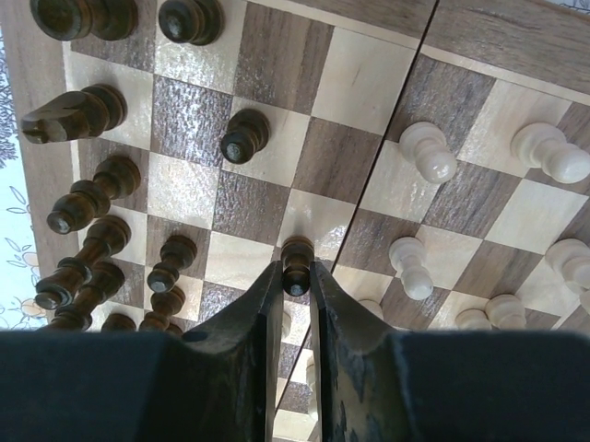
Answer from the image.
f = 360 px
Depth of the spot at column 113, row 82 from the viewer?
approx. 13.3 centimeters
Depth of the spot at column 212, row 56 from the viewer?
approx. 12.6 centimeters
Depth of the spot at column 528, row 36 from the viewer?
approx. 11.6 centimeters
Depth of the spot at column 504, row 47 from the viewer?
approx. 11.8 centimeters
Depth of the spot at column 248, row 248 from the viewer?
approx. 16.7 centimeters
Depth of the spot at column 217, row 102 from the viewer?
approx. 13.4 centimeters
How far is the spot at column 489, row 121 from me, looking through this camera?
approx. 13.1 centimeters
